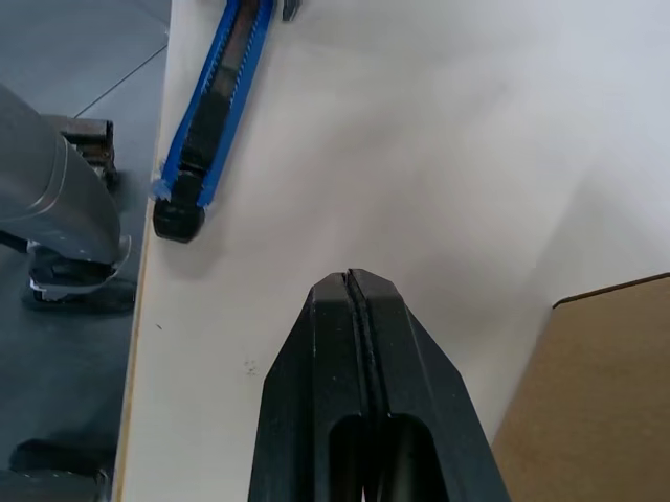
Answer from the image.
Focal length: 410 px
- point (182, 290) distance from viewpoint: 0.115 m.
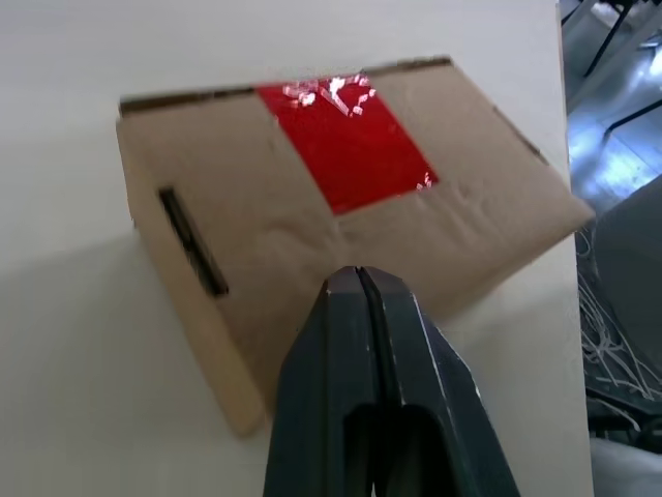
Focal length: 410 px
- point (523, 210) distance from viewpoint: 0.132 m.
